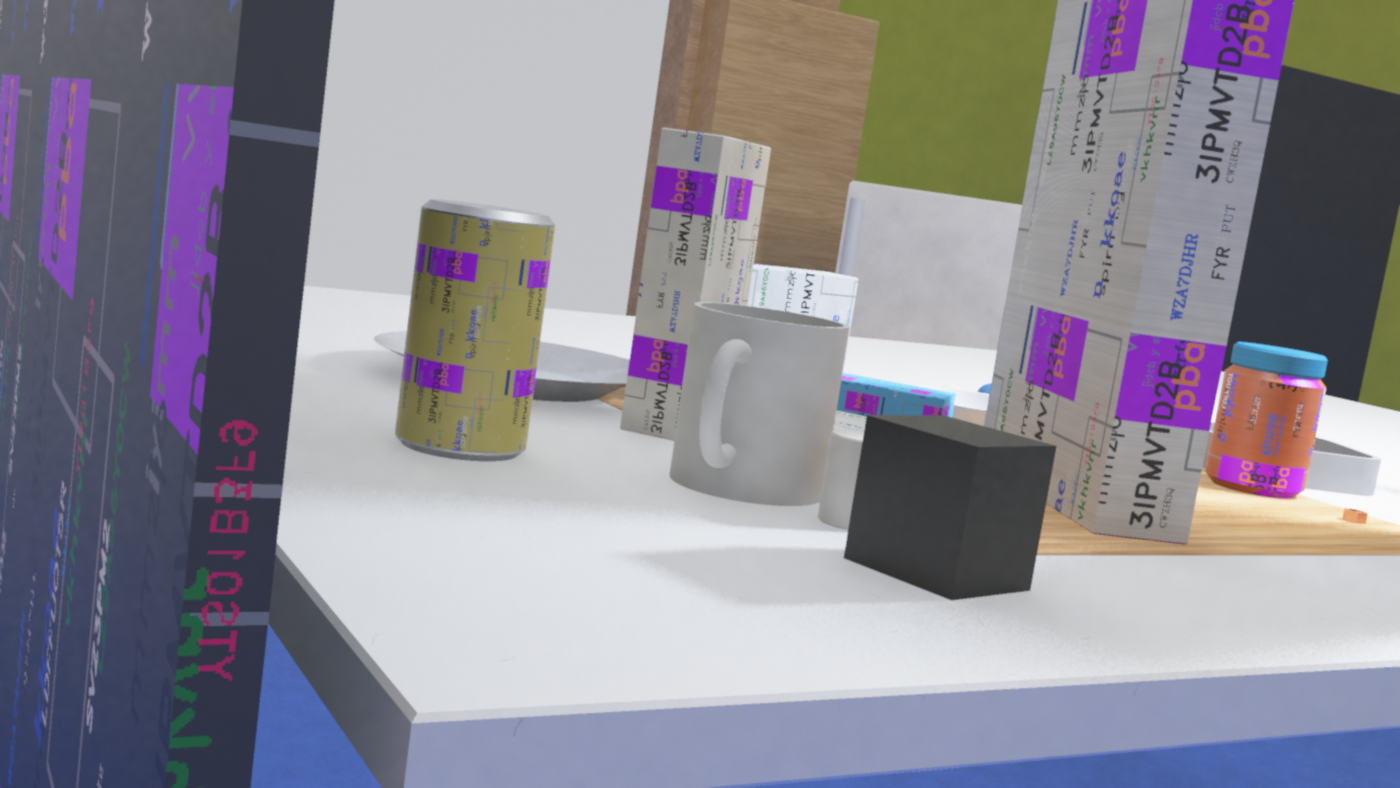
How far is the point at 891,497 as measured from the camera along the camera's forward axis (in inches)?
23.76

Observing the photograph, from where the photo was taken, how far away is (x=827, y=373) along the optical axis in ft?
2.328

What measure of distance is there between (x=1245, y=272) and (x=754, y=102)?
42.59 inches

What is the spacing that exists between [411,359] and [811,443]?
7.84 inches

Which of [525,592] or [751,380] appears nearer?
[525,592]

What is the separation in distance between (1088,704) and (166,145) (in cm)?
34.7

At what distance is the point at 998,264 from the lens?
101.56 inches

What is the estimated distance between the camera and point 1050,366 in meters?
0.835

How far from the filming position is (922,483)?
591mm

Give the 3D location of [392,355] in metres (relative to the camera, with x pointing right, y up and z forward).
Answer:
(-0.216, 0.027, 1.024)

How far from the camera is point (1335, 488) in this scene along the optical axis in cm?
102.5

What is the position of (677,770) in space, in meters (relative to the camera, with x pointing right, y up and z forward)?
(-0.007, -0.110, 0.426)

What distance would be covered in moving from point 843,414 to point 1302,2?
4283 mm

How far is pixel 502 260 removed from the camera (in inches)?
27.31

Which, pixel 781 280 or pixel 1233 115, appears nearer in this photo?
pixel 1233 115

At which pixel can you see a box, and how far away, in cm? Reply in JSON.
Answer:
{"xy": [690, 262], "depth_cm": 83.2}

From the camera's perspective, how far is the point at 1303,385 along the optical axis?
0.945 meters

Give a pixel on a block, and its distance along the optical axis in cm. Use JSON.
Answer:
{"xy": [949, 505], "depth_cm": 58.1}

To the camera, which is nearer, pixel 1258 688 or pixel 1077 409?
pixel 1258 688
